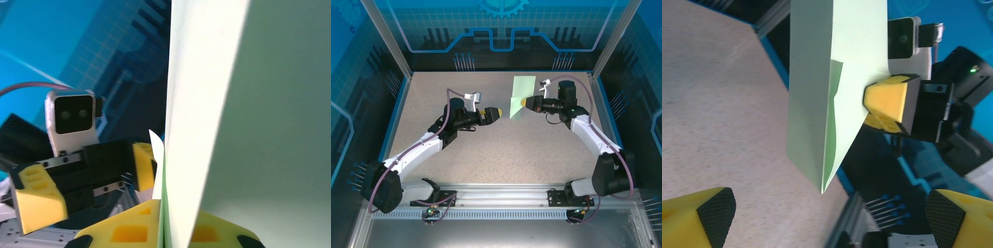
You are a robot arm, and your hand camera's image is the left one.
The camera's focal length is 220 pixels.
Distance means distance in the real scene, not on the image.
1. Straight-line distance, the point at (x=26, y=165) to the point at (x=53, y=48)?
It's about 61 centimetres.
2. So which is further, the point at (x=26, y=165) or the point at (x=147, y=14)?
I think the point at (x=147, y=14).
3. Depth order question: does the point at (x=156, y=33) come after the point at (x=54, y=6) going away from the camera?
Yes
